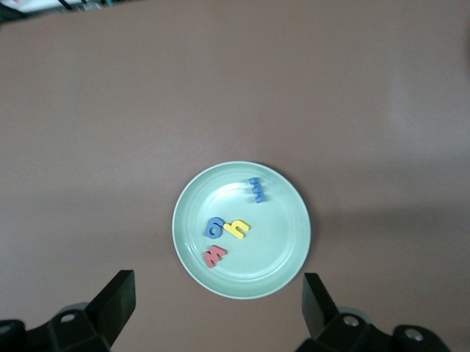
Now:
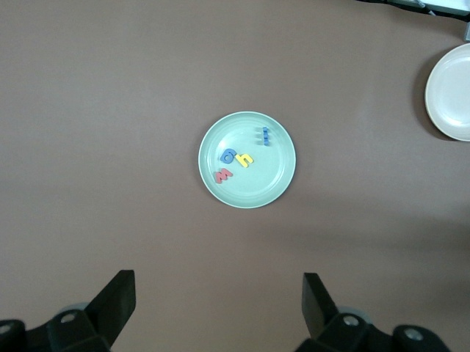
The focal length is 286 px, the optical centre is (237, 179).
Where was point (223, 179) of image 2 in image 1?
[215, 260]
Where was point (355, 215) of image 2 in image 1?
[429, 274]
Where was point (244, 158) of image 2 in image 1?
[235, 226]
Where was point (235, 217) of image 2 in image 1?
[246, 308]
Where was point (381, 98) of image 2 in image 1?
[420, 87]
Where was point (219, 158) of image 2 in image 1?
[204, 233]
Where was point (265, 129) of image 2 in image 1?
[253, 180]
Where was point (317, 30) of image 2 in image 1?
[292, 22]
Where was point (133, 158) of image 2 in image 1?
[102, 255]
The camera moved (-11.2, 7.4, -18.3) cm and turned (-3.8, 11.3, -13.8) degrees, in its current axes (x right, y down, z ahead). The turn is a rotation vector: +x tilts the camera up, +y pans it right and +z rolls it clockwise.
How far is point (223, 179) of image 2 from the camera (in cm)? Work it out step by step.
In image 1: (215, 260)
Lens distortion: small
Without the rotation = (215, 260) rotated by (3.8, -11.3, 13.8) degrees = (141, 228)
Parallax in x = 141 − 223 = -82 px
Pixels from centre = 141 − 237 = -96 px
Depth = (focal length × move right − pixels from centre × move ahead) / parallax = (286 × (-11.2) − (-96) × (-18.3)) / (-82) = (-3203.2 − 1756.8) / (-82) = -4960 / (-82) = 60.5 cm
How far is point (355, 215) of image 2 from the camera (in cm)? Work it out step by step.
In image 1: (429, 274)
Lens distortion: small
Without the rotation = (429, 274) rotated by (3.8, -11.3, 13.8) degrees = (331, 277)
Parallax in y = 277 − 215 = 62 px
Pixels from centre = 277 − 179 = 98 px
Depth = (focal length × move down − pixels from centre × move ahead) / parallax = (286 × 7.4 − 98 × (-18.3)) / 62 = (2116.4 − (-1793.4)) / 62 = 3909.8 / 62 = 63.1 cm
